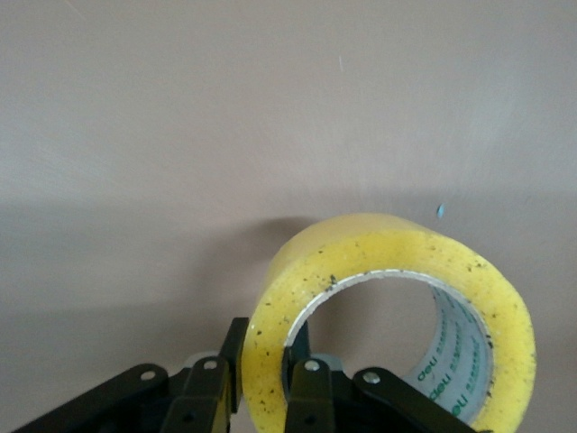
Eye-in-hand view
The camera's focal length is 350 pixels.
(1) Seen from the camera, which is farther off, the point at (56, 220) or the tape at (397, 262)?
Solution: Of the point at (56, 220) and the tape at (397, 262), the more distant from the viewpoint is the point at (56, 220).
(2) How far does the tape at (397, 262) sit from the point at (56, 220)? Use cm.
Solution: The segment joining the point at (56, 220) and the tape at (397, 262) has a length of 18.6 centimetres.
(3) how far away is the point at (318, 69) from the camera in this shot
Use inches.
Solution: The depth of the point at (318, 69) is 8.5 inches.
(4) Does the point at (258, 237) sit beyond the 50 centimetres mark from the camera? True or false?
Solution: false
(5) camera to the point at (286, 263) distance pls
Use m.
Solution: The z-distance from the camera to the point at (286, 263) is 0.132 metres.
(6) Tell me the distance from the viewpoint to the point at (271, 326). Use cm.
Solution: The range from the camera to the point at (271, 326) is 12.3 centimetres.
